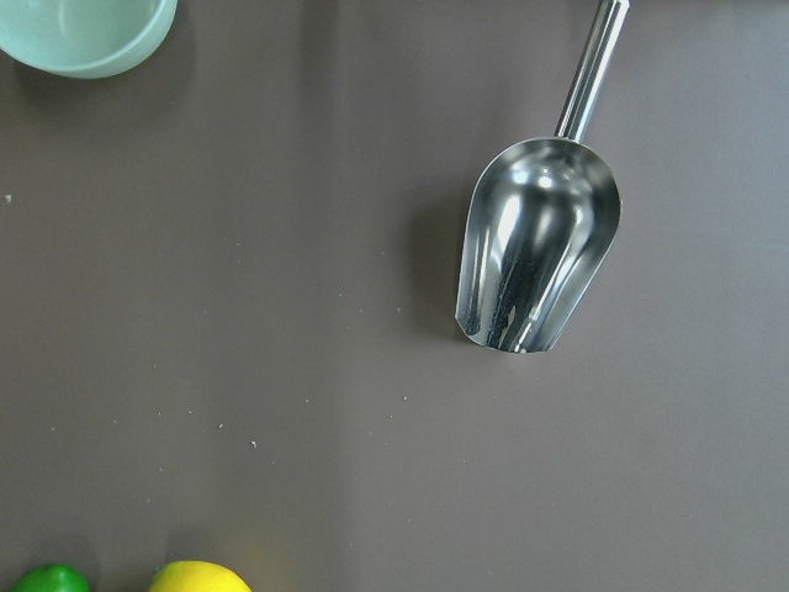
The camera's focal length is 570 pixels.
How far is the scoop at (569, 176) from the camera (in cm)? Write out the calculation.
Actual span: about 8.0 cm
Edges: (495, 158), (617, 188)
Span in the image = sqrt((617 - 495)^2 + (188 - 158)^2) = 126 px
Distance = focal length * actual span / span in the image = 570 * 8.0 / 126 = 36.2 cm
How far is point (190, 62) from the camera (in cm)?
41.9
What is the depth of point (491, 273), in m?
0.389
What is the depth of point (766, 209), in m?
0.408
